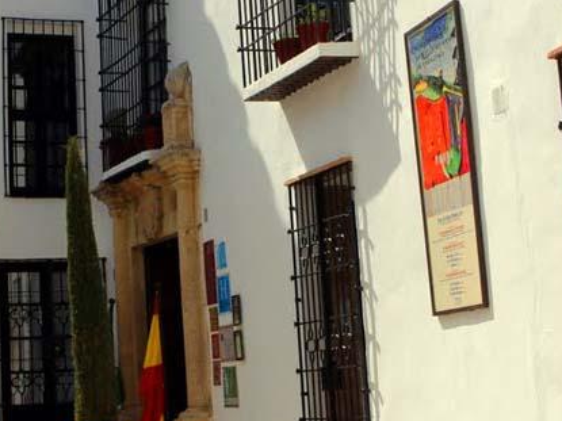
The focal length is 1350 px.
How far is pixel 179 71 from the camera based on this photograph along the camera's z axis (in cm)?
1082

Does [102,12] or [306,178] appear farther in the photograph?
[102,12]

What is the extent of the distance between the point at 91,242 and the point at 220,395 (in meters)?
1.52

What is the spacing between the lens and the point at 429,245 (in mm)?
7359

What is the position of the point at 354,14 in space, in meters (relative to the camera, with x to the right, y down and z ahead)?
(0.44, -1.19, 8.19)

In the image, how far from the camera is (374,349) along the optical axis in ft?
26.4

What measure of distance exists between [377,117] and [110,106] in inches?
206

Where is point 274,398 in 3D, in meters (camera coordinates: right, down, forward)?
(-0.05, 1.29, 9.30)

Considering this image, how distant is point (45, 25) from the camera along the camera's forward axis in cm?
1314

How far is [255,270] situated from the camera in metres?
9.58

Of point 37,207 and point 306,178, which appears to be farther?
point 37,207

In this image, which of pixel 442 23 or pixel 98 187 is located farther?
pixel 98 187

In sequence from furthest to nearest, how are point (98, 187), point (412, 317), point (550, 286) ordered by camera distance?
point (98, 187)
point (412, 317)
point (550, 286)

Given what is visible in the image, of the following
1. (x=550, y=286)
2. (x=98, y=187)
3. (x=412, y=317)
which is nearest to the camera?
(x=550, y=286)

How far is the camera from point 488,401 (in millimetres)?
6811

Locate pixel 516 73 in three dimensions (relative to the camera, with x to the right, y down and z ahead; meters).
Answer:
(1.13, -0.66, 6.50)

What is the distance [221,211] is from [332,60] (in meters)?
2.40

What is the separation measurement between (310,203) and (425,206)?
163cm

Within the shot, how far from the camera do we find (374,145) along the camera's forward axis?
7984mm

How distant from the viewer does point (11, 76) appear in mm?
13009

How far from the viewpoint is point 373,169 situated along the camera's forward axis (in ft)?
26.3

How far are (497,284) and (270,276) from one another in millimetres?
2877

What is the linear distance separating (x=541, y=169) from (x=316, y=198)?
2.67m
